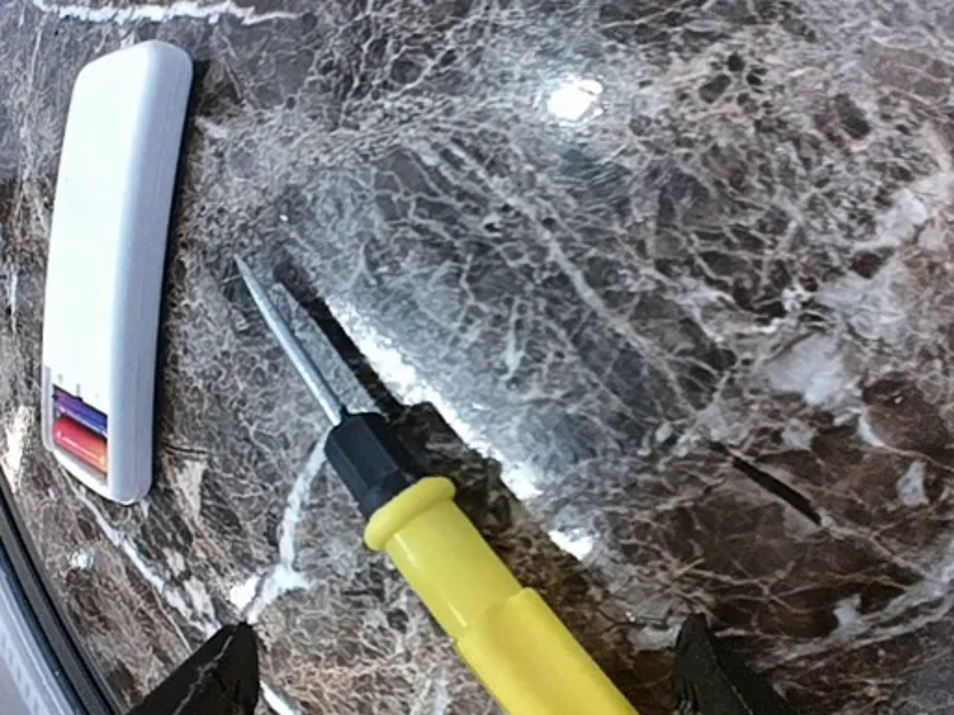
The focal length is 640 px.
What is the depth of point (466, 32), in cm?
11.5
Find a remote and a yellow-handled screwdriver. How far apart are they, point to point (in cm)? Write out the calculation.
Remote: at (114, 249), depth ~ 15.0 cm
Yellow-handled screwdriver: at (518, 630), depth ~ 9.5 cm
Offset across the image ~ 12.4 cm
Depth offset = 15.0 - 9.5 = 5.5 cm
Total distance = sqrt(offset across the image**2 + depth offset**2) = sqrt(12.4**2 + 5.5**2) = 13.6 cm
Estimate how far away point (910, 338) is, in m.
0.078
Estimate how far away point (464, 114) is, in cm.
11.6
